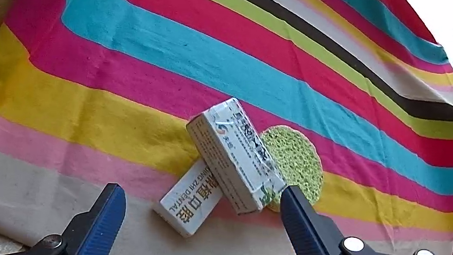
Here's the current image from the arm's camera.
(1) For my lab report, what is the width of the white dental box? Roughly is fine. Reply in plain English.
Solution: Side to side, the width of the white dental box is about 29 mm.
(2) In this picture, how far from the camera is the white-and-blue carton? Roughly is fine. Reply in plain English.
Solution: The range from the camera to the white-and-blue carton is 166 mm.
(3) Which of the striped cloth or the white dental box is the shorter distance from the camera? Reply in plain English.
Solution: The striped cloth and the white dental box differ in depth, and the closer of them is the white dental box.
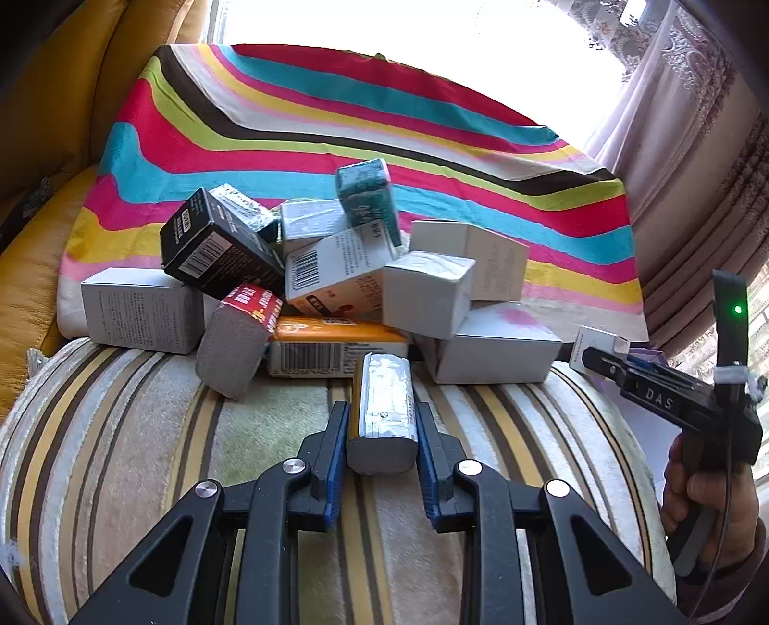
(4) For my lab report, what is the width of the small silver-wrapped box? Roughly is fine. Reply in plain English.
Solution: Side to side, the width of the small silver-wrapped box is about 23 mm.
(5) In this picture, how far from the camera is the small silver-wrapped box? Roughly is fine. Reply in plain English.
Solution: The range from the camera to the small silver-wrapped box is 107 mm.
